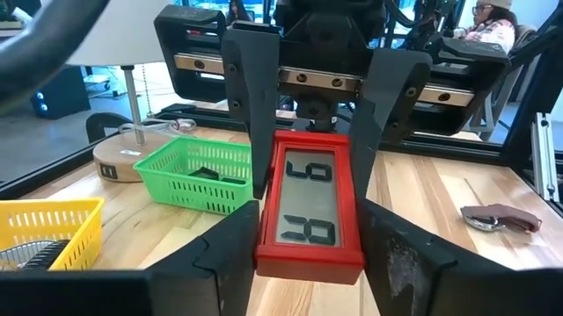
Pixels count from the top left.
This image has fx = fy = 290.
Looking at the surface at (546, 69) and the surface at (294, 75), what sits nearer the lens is the surface at (294, 75).
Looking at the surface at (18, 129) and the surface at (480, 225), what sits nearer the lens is the surface at (480, 225).
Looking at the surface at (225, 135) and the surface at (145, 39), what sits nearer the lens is the surface at (145, 39).
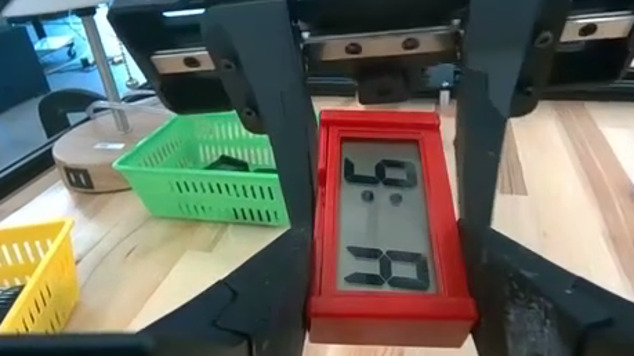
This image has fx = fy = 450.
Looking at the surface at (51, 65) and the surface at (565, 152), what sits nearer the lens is the surface at (565, 152).
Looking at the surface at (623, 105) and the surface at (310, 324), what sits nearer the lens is the surface at (310, 324).
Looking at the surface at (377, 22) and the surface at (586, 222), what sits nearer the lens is the surface at (377, 22).
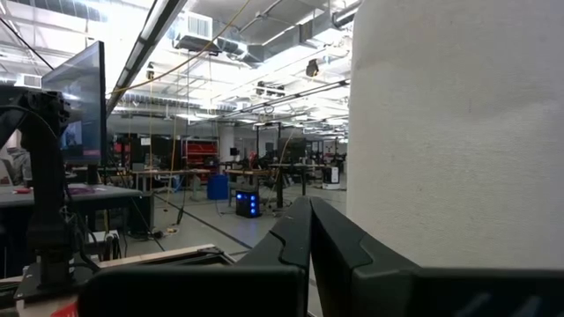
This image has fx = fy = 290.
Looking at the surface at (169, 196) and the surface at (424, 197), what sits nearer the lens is the surface at (424, 197).
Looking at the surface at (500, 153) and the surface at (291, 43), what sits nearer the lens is the surface at (500, 153).
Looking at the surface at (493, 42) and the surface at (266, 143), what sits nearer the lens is the surface at (493, 42).
